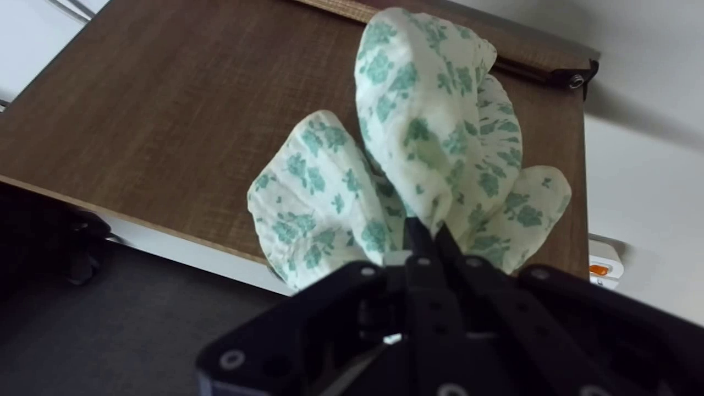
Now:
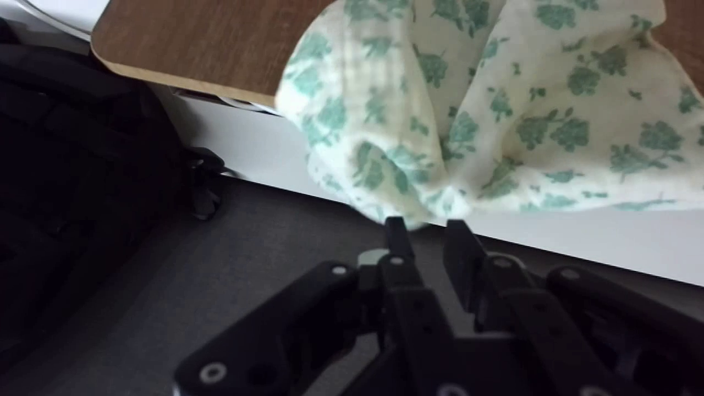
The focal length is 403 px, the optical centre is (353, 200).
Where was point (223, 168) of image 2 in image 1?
[109, 233]
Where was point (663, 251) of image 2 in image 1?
hidden
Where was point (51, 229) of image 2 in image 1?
out of view
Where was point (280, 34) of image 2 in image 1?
[140, 163]
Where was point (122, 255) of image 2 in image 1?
out of view
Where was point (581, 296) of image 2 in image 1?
on the gripper
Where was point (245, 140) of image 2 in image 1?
hidden
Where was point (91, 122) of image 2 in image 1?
out of view
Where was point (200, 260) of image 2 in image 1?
[66, 328]
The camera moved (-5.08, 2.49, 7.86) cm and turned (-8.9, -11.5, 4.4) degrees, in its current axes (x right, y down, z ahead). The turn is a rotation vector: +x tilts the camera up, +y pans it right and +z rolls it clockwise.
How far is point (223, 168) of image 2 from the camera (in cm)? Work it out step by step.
Same point in image 1: (109, 233)
Lens distortion: small
Corrected for the turn = (109, 233) rotated by (8.9, 11.5, -4.4) degrees = (210, 184)
Shift in y = 184 - 168 = 16 px
Pixels from centre = 184 - 200 = -16 px
Depth = (focal length * move down - pixels from centre * move ahead) / shift = (403 * 2.49 - (-16) * 7.86) / 16 = (1003.47 - (-125.76)) / 16 = 1129.23 / 16 = 70.6 cm
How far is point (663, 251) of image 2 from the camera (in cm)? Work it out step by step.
Same point in image 1: hidden, so can't triangulate
Depth by eye ~ 56.1 cm
